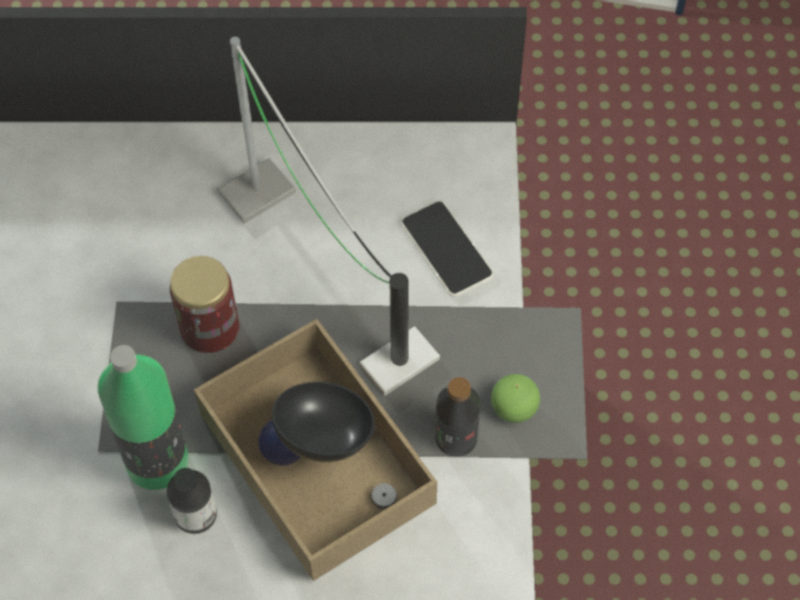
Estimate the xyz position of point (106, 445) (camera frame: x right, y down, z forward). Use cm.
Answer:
(-41.1, 20.4, 224.8)

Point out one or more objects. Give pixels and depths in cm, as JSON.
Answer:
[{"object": "bottle", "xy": [142, 418], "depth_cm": 202.4}]

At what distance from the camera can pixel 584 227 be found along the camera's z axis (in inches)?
133.77

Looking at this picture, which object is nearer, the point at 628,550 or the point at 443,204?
the point at 443,204

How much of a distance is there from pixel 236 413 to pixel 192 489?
19.9 centimetres

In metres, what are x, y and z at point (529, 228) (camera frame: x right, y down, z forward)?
(0.274, -0.151, 3.397)

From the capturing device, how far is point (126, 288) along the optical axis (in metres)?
2.377

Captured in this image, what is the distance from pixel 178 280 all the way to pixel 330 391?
26.0 cm

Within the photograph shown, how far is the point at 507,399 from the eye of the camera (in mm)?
2216

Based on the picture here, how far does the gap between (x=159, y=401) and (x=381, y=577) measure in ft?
1.285

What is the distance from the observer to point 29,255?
7.897 ft

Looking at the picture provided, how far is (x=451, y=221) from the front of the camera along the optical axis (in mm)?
2424

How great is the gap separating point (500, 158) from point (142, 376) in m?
0.757

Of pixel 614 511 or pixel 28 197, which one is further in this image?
pixel 614 511

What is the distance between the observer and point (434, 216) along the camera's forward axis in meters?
2.429

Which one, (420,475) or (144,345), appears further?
(144,345)

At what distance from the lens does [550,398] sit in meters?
2.281

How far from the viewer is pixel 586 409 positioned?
3.184 m
